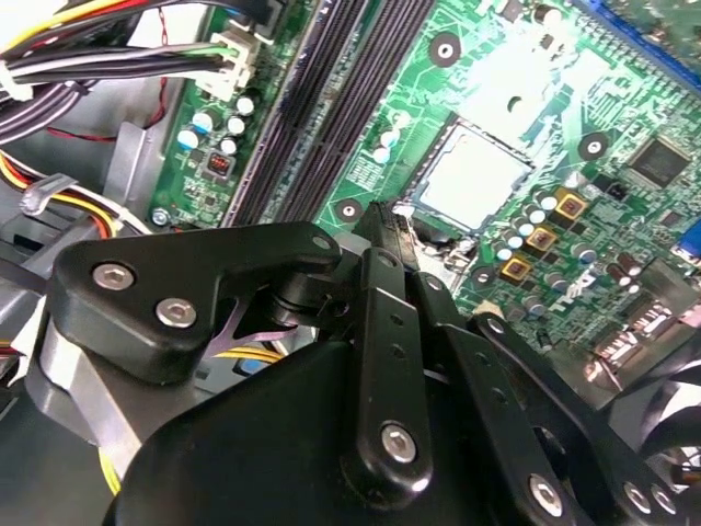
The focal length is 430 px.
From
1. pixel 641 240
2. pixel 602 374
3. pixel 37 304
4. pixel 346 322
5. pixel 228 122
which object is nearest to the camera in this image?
pixel 346 322

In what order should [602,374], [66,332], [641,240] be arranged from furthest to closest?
[602,374] → [641,240] → [66,332]

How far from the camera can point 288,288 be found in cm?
10.8

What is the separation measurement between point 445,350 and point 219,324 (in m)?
0.051

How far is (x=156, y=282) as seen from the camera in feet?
0.248

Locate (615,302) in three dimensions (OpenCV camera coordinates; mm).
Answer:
(137, 22, 223)

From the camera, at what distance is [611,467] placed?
86 mm

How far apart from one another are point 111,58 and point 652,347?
0.878ft

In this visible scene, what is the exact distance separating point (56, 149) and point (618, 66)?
0.240 meters

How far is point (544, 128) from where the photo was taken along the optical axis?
17.6 cm

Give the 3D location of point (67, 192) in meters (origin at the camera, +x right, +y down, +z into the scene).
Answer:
(-0.112, -0.027, 0.170)

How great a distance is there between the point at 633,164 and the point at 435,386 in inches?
6.01

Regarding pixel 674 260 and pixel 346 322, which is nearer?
pixel 346 322

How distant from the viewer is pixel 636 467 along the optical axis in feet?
0.295

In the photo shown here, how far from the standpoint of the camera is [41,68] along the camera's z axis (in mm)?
110

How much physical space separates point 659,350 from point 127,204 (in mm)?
275

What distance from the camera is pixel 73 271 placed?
69 millimetres

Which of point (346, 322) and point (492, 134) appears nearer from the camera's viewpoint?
point (346, 322)

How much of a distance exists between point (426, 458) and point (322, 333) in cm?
5.3

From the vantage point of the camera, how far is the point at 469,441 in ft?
0.255

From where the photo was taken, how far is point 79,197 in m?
0.171

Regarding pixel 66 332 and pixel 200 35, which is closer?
pixel 66 332

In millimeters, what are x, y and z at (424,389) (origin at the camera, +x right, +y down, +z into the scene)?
(13, 23, 77)
